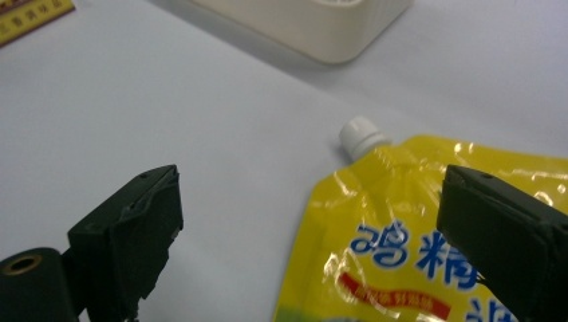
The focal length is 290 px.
Q1. Estimate how far from the lens pixel (x=232, y=23) is. Round it. Tell me briefly.
A1. Close to 25 cm.

Q2. Can you see whether pixel (x=142, y=14) or the pouch at (x=429, y=255) is farther from the camera? Tell me briefly.
A2. It's pixel (x=142, y=14).

Q3. Checking: how far is pixel (x=241, y=240) from pixel (x=142, y=14)? Round it. Tell me briefly.
A3. Roughly 24 cm in a straight line.

Q4. Measure the straight-line distance from pixel (x=286, y=26) to the pouch at (x=429, y=255). Round it. Tell me briefly.
A4. Looks like 17 cm.

Q5. Depth to pixel (x=457, y=185), please. Round it. Tell me briefly.
A5. The camera is 8 cm from pixel (x=457, y=185).

